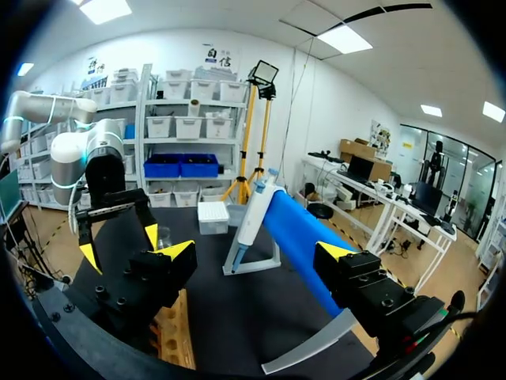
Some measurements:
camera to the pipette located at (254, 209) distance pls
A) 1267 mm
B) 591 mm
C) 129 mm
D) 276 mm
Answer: D
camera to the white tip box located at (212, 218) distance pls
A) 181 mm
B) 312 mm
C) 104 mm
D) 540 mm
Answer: D
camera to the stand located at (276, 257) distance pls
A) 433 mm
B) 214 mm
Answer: A
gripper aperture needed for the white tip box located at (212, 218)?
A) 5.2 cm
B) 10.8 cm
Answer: B
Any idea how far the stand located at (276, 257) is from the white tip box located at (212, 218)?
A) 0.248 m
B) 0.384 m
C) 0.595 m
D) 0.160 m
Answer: A
